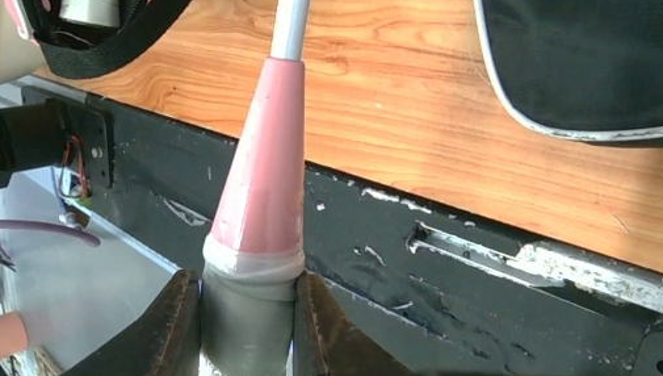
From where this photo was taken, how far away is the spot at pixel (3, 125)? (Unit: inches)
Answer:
Depth: 19.0 in.
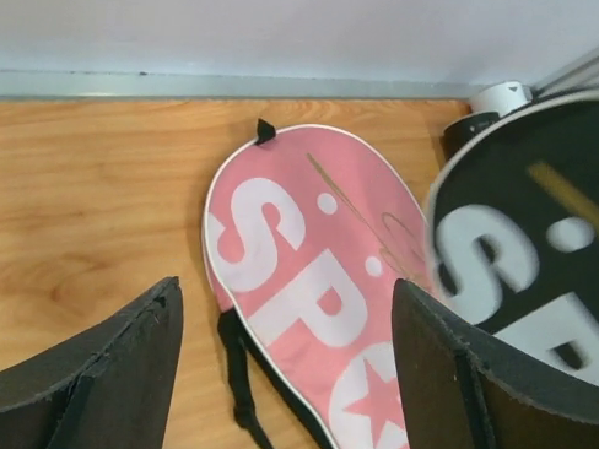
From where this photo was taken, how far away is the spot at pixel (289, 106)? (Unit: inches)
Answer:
Depth: 21.3 in.
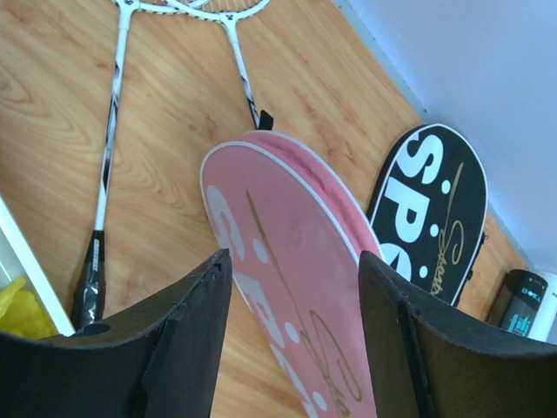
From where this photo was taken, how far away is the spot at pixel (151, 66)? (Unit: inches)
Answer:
Depth: 14.7 in.
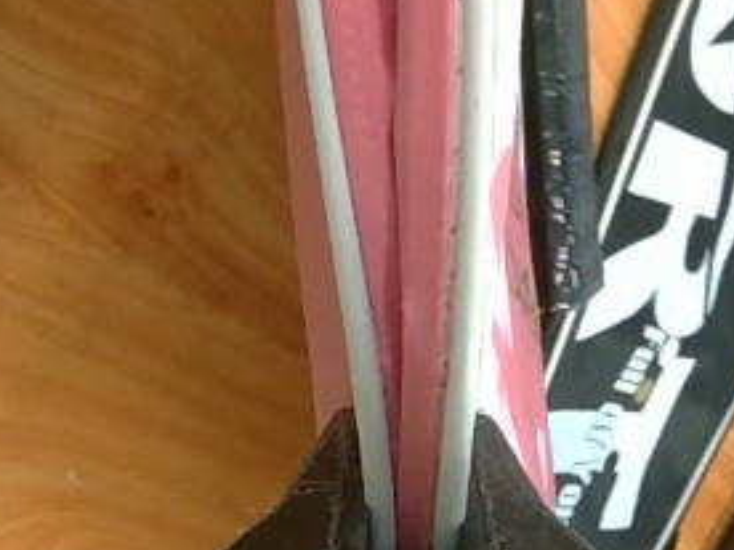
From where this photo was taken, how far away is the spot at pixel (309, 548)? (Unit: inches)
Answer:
Depth: 3.8 in.
